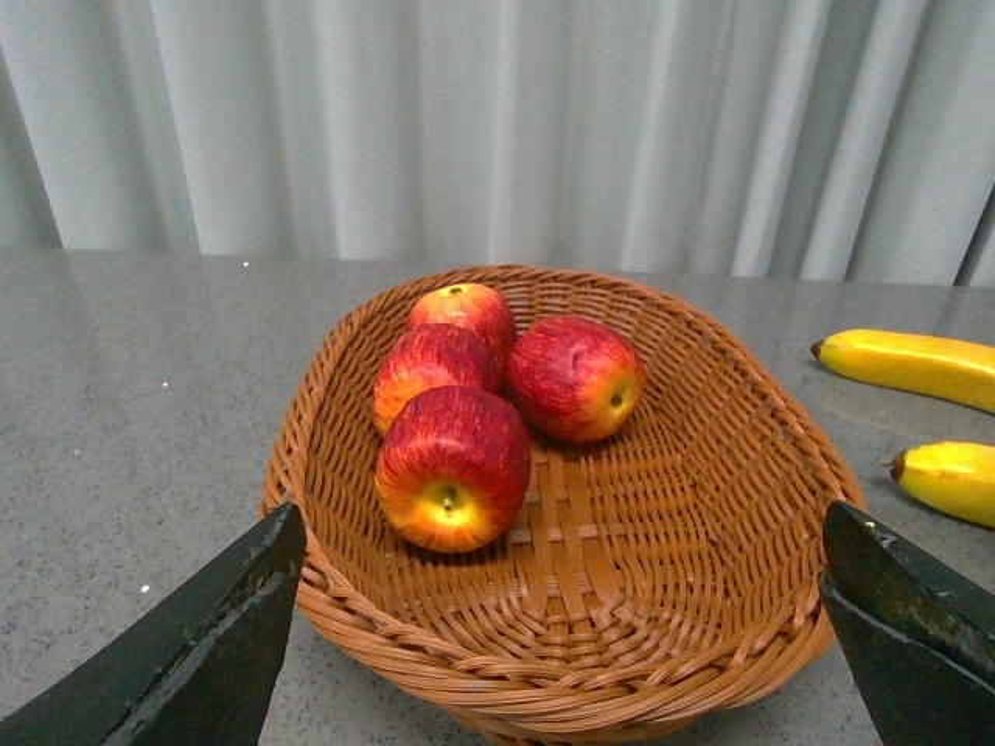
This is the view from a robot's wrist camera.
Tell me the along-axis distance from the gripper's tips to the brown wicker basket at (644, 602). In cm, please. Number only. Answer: 9.9
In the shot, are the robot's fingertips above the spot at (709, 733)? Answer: yes
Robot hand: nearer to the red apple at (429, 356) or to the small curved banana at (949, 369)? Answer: red apple
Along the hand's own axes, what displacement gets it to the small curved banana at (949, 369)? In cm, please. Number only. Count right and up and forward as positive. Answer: [30.4, -13.5, 29.5]
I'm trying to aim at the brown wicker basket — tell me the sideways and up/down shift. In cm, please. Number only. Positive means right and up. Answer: [5.3, -13.8]
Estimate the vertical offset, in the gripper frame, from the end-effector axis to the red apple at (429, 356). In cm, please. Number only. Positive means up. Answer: -7.3
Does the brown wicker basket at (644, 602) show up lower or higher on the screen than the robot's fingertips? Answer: lower
